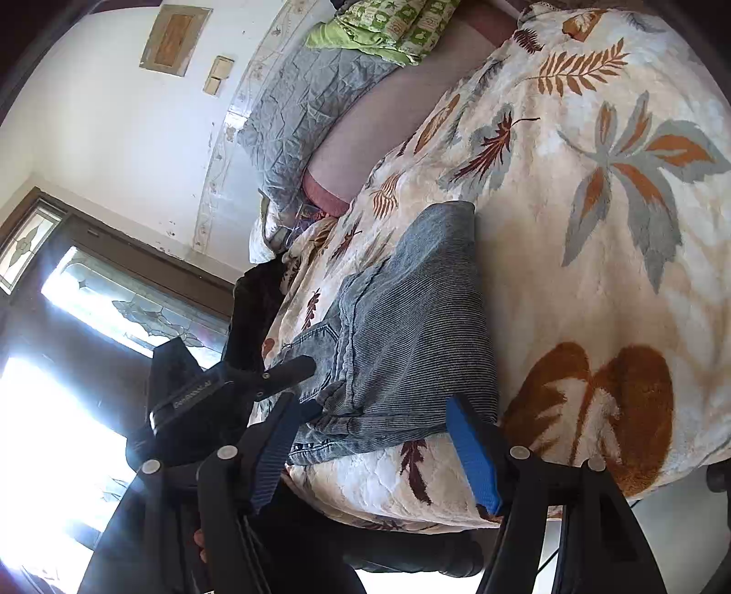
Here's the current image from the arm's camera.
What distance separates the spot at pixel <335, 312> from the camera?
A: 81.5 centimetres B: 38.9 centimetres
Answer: B
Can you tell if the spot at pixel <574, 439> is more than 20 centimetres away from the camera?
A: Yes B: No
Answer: B
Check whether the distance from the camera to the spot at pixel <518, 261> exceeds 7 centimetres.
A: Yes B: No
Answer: A
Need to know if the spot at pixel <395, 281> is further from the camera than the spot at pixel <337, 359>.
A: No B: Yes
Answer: A
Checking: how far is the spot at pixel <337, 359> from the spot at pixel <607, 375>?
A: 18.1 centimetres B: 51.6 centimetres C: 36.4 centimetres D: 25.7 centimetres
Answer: D
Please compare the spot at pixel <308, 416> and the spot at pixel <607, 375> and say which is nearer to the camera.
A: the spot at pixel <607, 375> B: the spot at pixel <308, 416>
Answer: A
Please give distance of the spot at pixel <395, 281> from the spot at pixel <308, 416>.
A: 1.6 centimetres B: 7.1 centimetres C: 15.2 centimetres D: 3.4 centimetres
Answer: C
